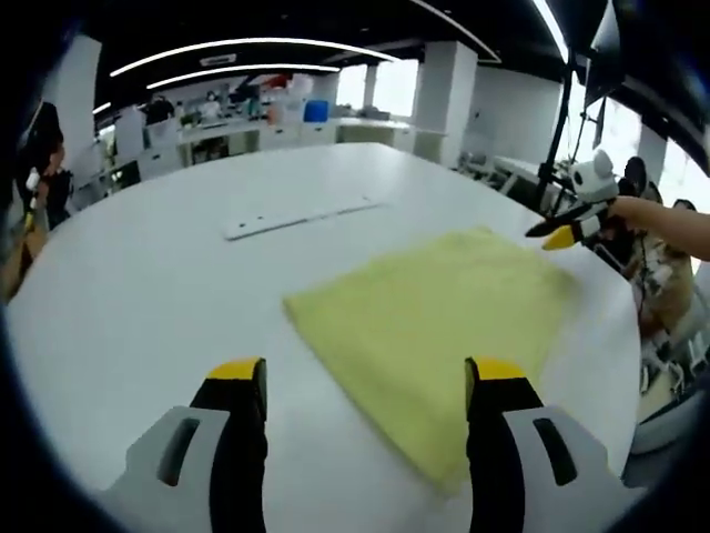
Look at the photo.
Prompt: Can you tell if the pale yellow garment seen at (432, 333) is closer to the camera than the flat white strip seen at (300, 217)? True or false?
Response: True

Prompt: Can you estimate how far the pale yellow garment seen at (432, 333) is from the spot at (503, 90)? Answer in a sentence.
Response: Going straight from the spot at (503, 90) to the pale yellow garment seen at (432, 333) covers 511.1 centimetres.

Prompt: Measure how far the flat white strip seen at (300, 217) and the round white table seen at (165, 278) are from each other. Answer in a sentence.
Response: Going straight from the flat white strip seen at (300, 217) to the round white table seen at (165, 278) covers 22.3 centimetres.

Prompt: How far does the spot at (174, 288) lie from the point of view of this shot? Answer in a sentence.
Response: From where the picture was taken, the spot at (174, 288) is about 20.7 centimetres away.

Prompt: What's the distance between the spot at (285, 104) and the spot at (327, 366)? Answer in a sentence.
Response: A string stretched from the spot at (285, 104) to the spot at (327, 366) would measure 240.9 centimetres.

